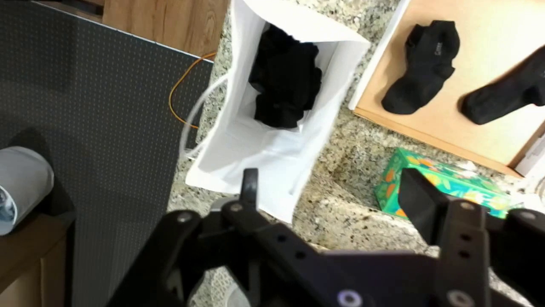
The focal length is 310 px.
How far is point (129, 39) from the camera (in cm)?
145.3
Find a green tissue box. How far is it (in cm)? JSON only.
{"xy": [457, 181], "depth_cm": 61.9}
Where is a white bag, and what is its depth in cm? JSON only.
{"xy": [243, 144], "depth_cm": 53.3}
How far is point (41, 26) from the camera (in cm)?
144.4
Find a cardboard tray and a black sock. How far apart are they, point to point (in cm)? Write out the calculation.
Cardboard tray: at (500, 24), depth ≈ 58.1 cm
Black sock: at (432, 45), depth ≈ 58.2 cm
Offset in the image plane ≈ 13.2 cm
Depth offset = 58.2 - 58.1 = 0.1 cm
Distance = sqrt(offset in the image plane^2 + depth offset^2) = sqrt(13.2^2 + 0.1^2) = 13.2 cm
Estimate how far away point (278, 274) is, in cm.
8.5
